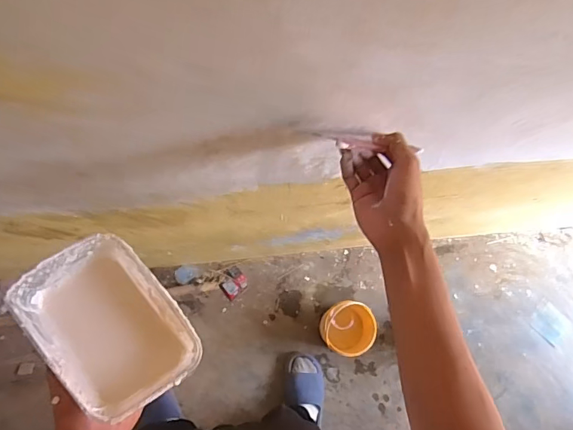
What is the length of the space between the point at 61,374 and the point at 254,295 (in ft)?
3.519

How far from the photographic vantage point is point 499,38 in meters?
0.385

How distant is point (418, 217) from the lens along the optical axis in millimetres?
435

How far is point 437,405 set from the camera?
0.393 meters

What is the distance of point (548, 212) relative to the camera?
152.0 centimetres

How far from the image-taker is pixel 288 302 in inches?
57.55

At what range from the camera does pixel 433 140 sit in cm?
61.7

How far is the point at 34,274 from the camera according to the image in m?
0.449

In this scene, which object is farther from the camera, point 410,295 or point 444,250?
point 444,250

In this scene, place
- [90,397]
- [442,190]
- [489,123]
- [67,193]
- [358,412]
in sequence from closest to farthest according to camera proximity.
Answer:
[90,397], [489,123], [67,193], [442,190], [358,412]

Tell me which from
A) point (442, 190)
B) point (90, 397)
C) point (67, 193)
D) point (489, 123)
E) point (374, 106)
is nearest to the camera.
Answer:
point (90, 397)

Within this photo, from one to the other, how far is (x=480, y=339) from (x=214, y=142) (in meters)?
1.297

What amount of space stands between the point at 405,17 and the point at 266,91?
154 mm

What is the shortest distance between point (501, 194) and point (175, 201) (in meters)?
0.660

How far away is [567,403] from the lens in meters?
1.426

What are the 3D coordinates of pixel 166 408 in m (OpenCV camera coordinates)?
(-0.342, 0.554, 1.267)

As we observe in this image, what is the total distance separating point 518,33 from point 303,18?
0.195 m

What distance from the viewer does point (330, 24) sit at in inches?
13.66

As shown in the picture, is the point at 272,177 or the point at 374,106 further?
the point at 272,177

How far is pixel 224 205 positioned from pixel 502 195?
0.581 metres

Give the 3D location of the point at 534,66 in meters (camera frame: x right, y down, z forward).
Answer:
(0.250, -0.150, 0.441)

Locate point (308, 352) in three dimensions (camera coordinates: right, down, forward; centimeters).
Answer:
(7.1, 45.1, 143.9)

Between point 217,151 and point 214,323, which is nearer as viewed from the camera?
point 217,151
